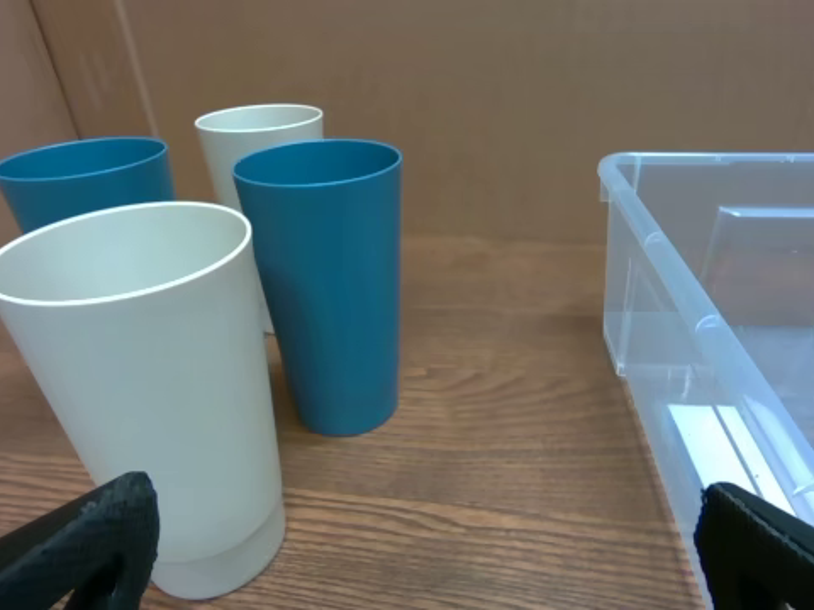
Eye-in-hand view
> Which way, rightward or leftward in the camera's view, must the blue cup near <319, 185> be slid to knock into the white cup near <168, 382>?
leftward
> Suppose the picture is mirrored top-to-bottom. Is the blue cup near <319, 185> then to the left or right of the white cup near <168, 382>?
right
> Because of the container near <791, 278>, which side of the frame is the risky lane, right or left?
right
> If this photo were flipped upside down, would the blue cup near <319, 185> appear above the white cup near <168, 382>?
no
